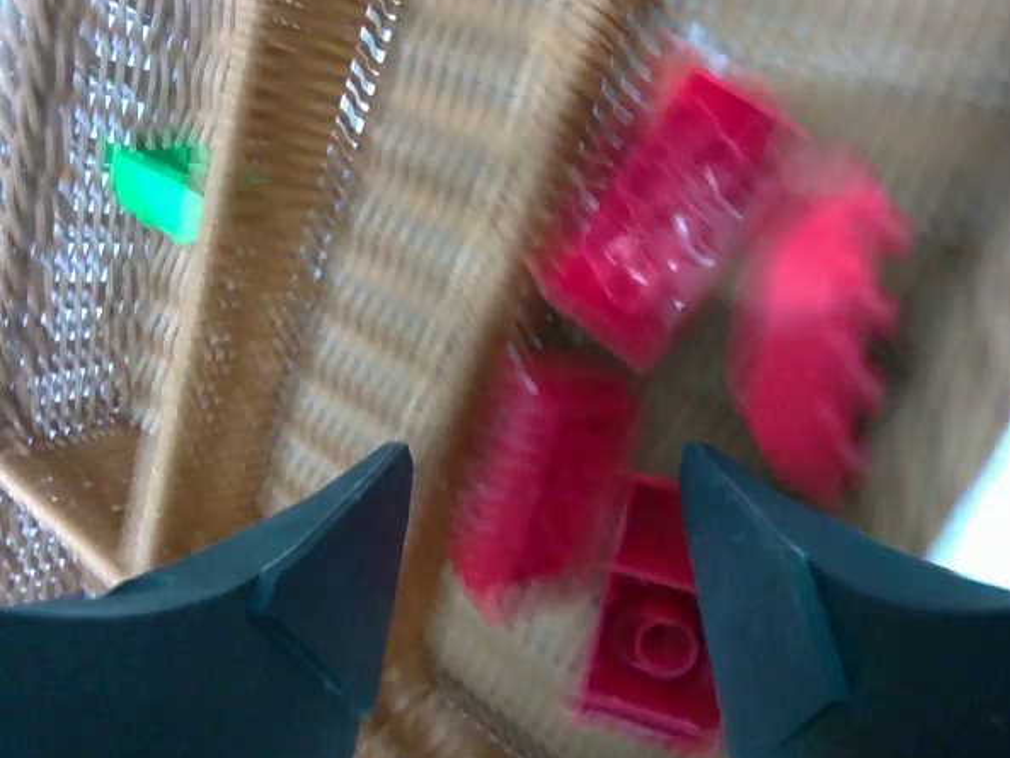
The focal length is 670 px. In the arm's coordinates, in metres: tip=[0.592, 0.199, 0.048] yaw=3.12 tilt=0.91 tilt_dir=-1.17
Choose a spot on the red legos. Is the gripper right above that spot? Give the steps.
Red legos: at (673, 218)
Spot straight below the gripper: (573, 448)
Error right in the image ≈ 0.025 m
Error up in the image ≈ 0.054 m
Image right, in the arm's axes = (cos(yaw), sin(yaw)) = (cos(3.12), sin(3.12)) = (-1.000, 0.022)
Image up, in the arm's axes = (-sin(yaw), cos(yaw)) = (-0.022, -1.000)
Move = error right * image right + error up * image up = 0.025 * (-1.000, 0.022) + 0.054 * (-0.022, -1.000) = (-0.026, -0.053) m
New position = tip + move = (0.592, 0.199) + (-0.026, -0.053) = (0.566, 0.146) m
Distance to move = sqrt((-0.026)^2 + (-0.053)^2) = 0.059 m
Lined up (within 0.02 m)? 0.059 >= 0.02, so no
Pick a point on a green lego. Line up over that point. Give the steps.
Green lego: at (157, 188)
Spot straight below the gripper: (573, 448)
Error right in the image ≈ -0.144 m
Error up in the image ≈ 0.075 m
Image right, in the arm's axes = (cos(yaw), sin(yaw)) = (cos(3.12), sin(3.12)) = (-1.000, 0.022)
Image up, in the arm's axes = (-sin(yaw), cos(yaw)) = (-0.022, -1.000)
Move = error right * image right + error up * image up = -0.144 * (-1.000, 0.022) + 0.075 * (-0.022, -1.000) = (0.142, -0.078) m
New position = tip + move = (0.592, 0.199) + (0.142, -0.078) = (0.734, 0.121) m
Distance to move = sqrt(0.142^2 + (-0.078)^2) = 0.162 m
Already lined up (within 0.02 m)? 0.162 >= 0.02, so no
